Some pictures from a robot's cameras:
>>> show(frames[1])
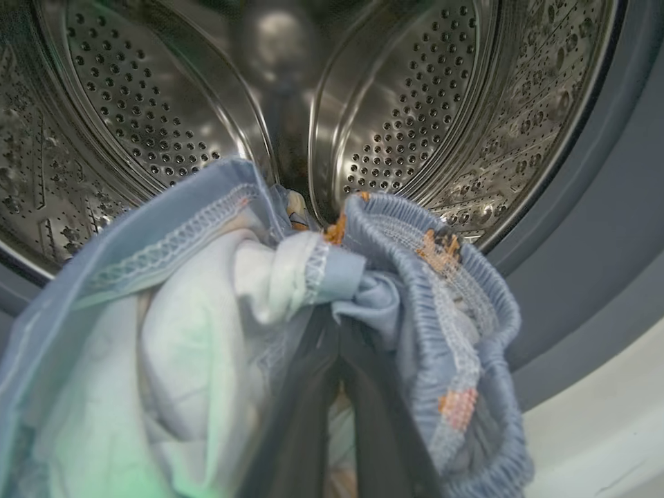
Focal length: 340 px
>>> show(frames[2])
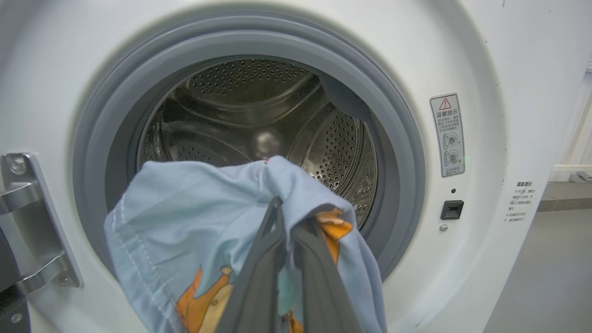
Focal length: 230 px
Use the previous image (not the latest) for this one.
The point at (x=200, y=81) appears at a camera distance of 40.9 cm.
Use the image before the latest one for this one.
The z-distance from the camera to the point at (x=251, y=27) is 36.6 cm.
